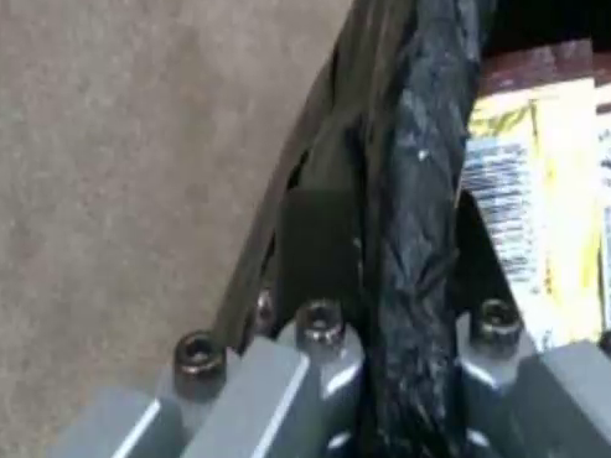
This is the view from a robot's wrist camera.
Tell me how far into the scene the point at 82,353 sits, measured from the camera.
~30.4 cm.
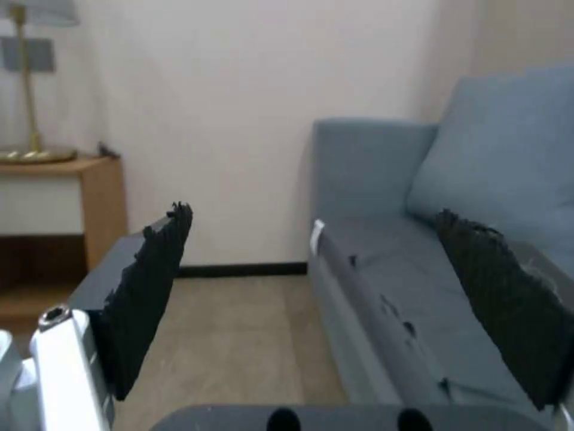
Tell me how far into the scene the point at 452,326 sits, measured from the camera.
~53.4 cm.
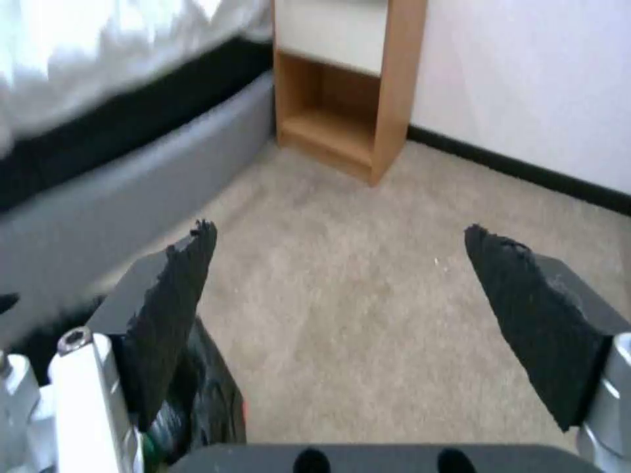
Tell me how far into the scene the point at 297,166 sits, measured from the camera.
~110.9 cm.
